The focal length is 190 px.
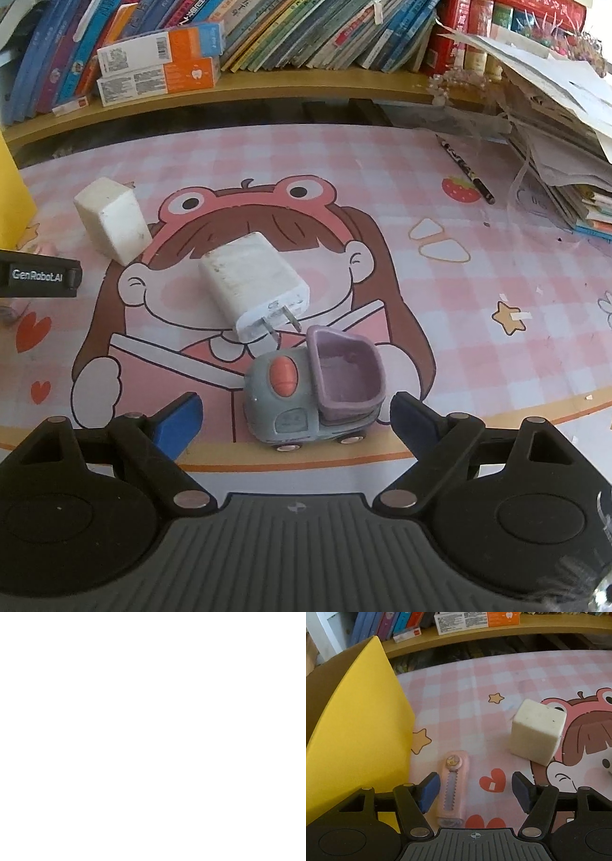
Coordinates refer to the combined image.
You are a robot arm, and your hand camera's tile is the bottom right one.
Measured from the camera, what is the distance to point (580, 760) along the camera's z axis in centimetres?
15.8

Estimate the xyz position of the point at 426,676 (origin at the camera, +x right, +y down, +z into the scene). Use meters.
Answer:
(-0.052, -0.094, 0.291)

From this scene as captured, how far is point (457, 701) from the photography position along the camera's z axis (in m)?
0.242

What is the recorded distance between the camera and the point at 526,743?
152mm

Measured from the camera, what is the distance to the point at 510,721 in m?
0.206

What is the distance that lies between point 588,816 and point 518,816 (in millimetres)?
93

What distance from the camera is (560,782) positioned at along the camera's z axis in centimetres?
15.2

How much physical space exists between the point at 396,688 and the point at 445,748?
0.271 ft

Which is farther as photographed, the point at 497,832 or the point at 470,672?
the point at 470,672

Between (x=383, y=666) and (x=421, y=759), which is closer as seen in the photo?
(x=383, y=666)

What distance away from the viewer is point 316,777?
0.239ft

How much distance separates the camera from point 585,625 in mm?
255

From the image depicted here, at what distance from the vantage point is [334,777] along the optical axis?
0.086 meters

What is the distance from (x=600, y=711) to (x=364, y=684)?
0.830 feet

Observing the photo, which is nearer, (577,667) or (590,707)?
(590,707)

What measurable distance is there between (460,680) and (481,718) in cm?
8.2

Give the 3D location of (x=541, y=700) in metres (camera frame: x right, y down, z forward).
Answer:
(0.101, -0.044, 0.215)

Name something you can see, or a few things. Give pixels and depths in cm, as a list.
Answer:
- pink utility knife (452,785): 16.1 cm
- cream cube (536,731): 13.5 cm
- yellow cardboard box (356,733): 11.5 cm
